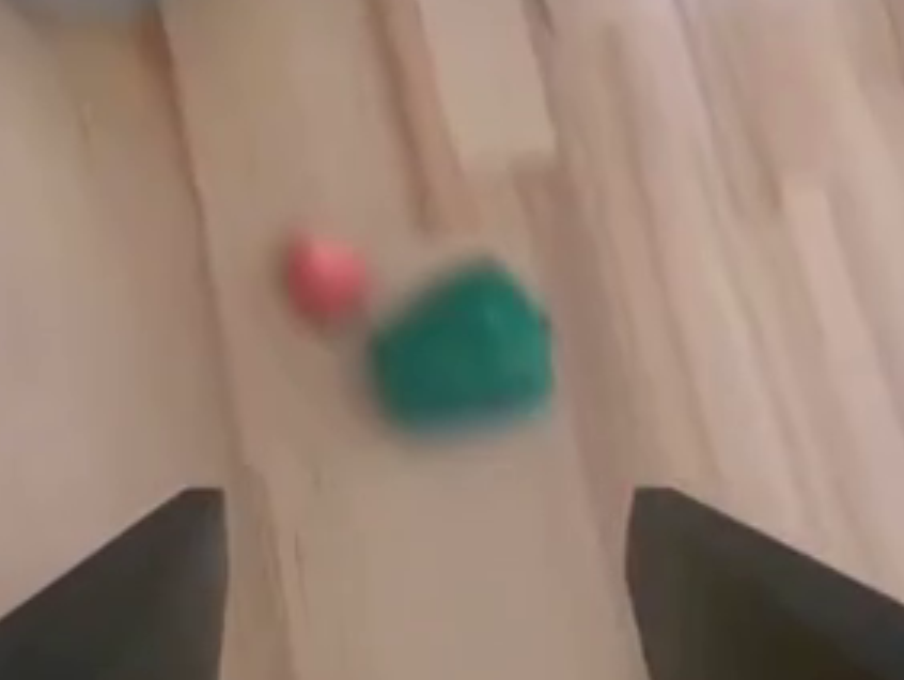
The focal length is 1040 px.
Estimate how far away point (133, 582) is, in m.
0.08
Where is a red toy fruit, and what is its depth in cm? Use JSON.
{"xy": [328, 283], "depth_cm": 31.3}
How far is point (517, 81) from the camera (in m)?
0.38
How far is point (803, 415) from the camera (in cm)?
38.2
